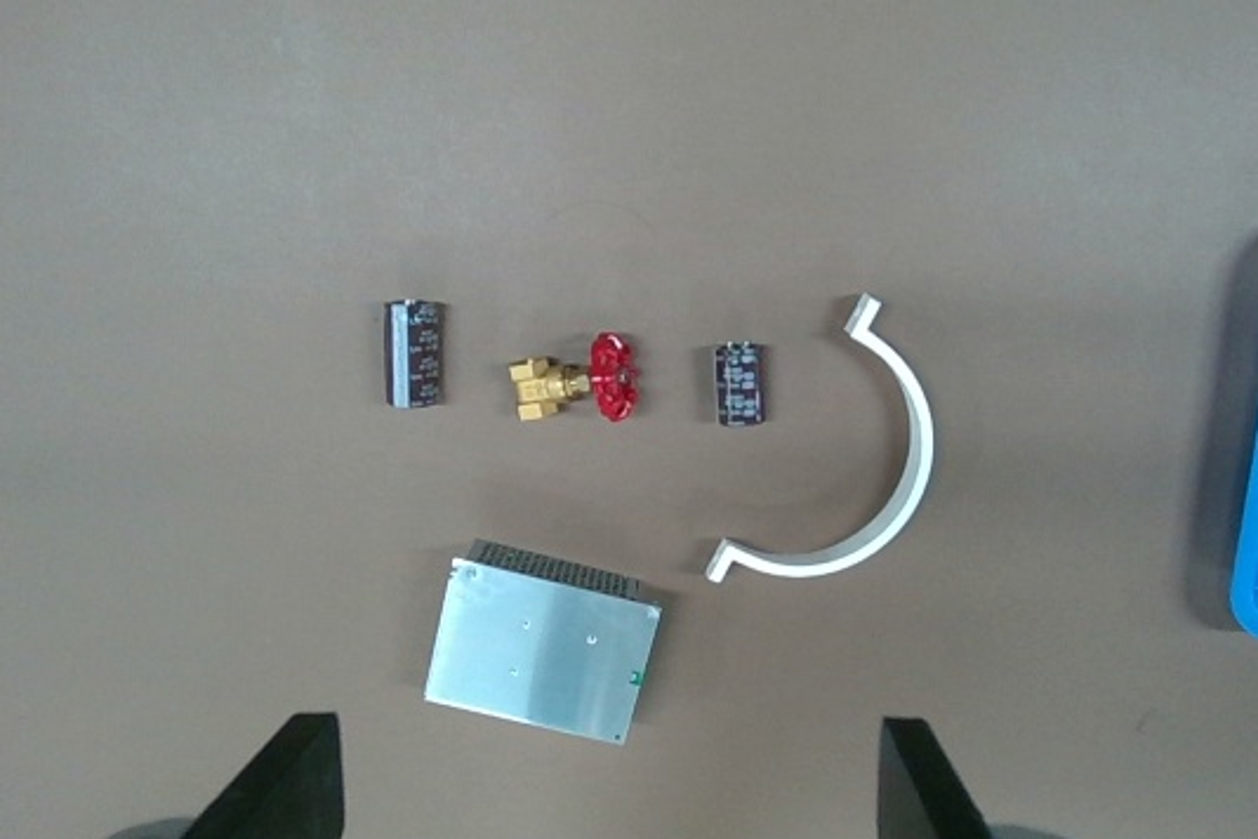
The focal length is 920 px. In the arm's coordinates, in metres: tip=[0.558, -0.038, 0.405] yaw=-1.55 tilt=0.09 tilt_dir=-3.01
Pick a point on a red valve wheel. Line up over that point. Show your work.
Red valve wheel: pixel (616, 378)
Spot straight below the gripper: (643, 404)
Offset right in the picture ≈ -0.015 m
Offset up in the picture ≈ 0.022 m
Picture right, in the arm's axes = (cos(yaw), sin(yaw)) = (cos(-1.55), sin(-1.55)) = (0.021, -1.000)
Picture up, in the arm's axes = (-sin(yaw), cos(yaw)) = (1.000, 0.021)
Move = offset right × picture right + offset up × picture up = -0.015 × (0.021, -1.000) + 0.022 × (1.000, 0.021) = (0.022, 0.015) m
New position = tip + move = (0.558, -0.038) + (0.022, 0.015) = (0.580, -0.023) m
Distance to move = √(0.022² + 0.015²) = 0.027 m
Lined up before moving (within 0.02 m)? 0.027 ≥ 0.02, so no
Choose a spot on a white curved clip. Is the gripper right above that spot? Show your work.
White curved clip: pixel (886, 524)
Spot straight below the gripper: (643, 404)
Offset right in the picture ≈ 0.148 m
Offset up in the picture ≈ -0.076 m
Picture right, in the arm's axes = (cos(yaw), sin(yaw)) = (cos(-1.55), sin(-1.55)) = (0.021, -1.000)
Picture up, in the arm's axes = (-sin(yaw), cos(yaw)) = (1.000, 0.021)
Move = offset right × picture right + offset up × picture up = 0.148 × (0.021, -1.000) + (-0.076) × (1.000, 0.021) = (-0.073, -0.150) m
New position = tip + move = (0.558, -0.038) + (-0.073, -0.150) = (0.485, -0.188) m
Distance to move = √((-0.073)² + (-0.150)²) = 0.167 m
Lined up (within 0.02 m)? 0.167 ≥ 0.02, so no
